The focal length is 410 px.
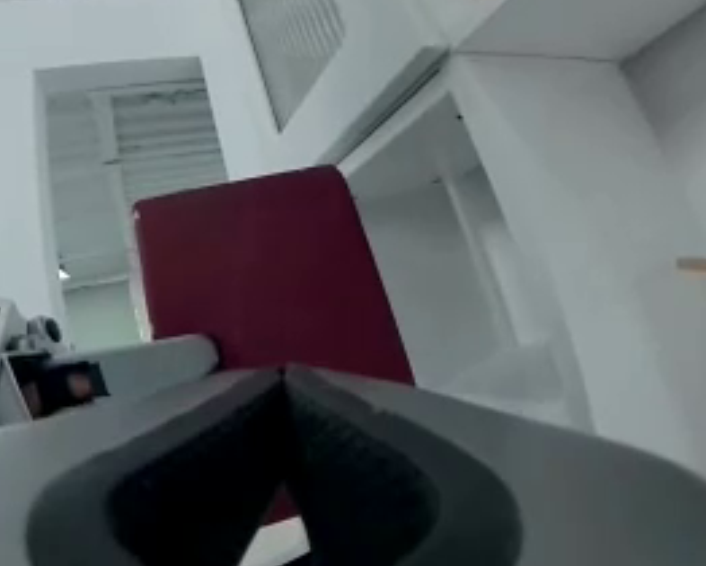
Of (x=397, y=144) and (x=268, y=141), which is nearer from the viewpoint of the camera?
(x=397, y=144)

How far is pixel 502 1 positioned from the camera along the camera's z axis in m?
0.165

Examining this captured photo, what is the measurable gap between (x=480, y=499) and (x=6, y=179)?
1.719m

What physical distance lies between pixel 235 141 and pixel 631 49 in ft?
4.267

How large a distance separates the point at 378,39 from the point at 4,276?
150.8cm

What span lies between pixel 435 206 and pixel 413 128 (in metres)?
0.272

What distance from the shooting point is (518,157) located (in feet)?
0.690

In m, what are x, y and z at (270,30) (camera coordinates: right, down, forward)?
(-0.081, -0.261, 0.364)

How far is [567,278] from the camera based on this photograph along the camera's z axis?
211mm

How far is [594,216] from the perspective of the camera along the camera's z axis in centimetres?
23.3

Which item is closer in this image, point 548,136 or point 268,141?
point 548,136

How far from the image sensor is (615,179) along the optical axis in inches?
10.06

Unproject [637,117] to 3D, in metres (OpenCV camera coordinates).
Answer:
(0.248, -0.125, 0.301)

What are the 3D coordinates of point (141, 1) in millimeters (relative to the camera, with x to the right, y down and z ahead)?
(-995, -1307, 1452)

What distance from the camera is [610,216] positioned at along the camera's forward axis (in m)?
0.242

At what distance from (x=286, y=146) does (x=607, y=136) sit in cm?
28.1

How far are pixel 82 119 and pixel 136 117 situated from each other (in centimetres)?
33.9

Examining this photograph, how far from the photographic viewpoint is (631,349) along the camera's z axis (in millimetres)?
229

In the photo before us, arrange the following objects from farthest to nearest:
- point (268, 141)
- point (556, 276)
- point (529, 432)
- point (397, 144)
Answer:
point (268, 141) > point (397, 144) > point (556, 276) > point (529, 432)

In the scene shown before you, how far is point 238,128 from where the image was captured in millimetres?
1288

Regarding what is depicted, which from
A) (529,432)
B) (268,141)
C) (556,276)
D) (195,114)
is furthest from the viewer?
(195,114)

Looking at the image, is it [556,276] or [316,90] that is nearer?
[556,276]

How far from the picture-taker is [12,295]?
1127 millimetres
